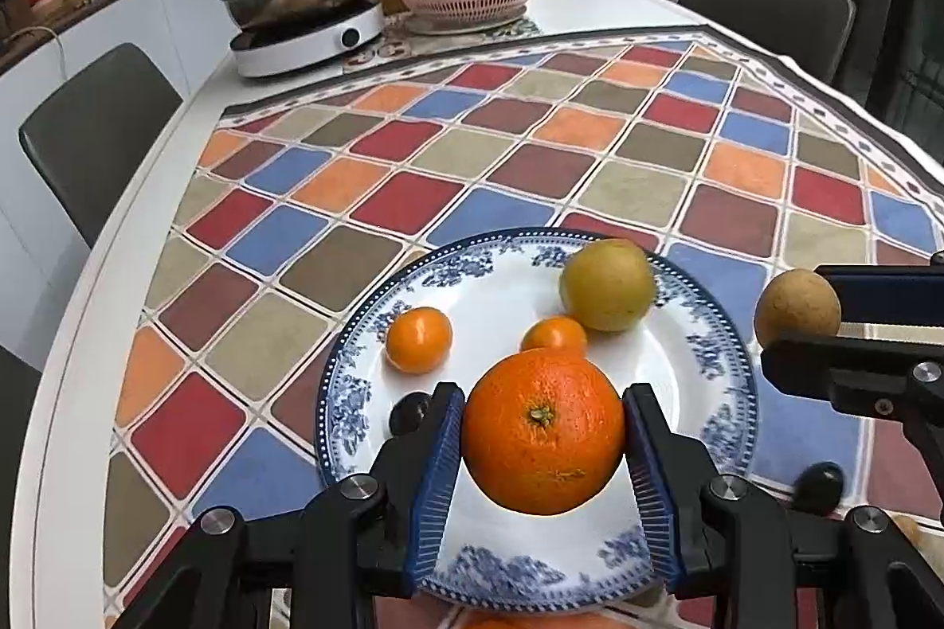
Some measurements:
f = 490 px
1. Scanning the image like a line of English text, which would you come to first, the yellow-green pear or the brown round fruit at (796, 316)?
the yellow-green pear
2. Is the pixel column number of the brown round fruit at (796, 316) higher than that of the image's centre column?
yes
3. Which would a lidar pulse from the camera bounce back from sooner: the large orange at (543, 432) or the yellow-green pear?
the large orange
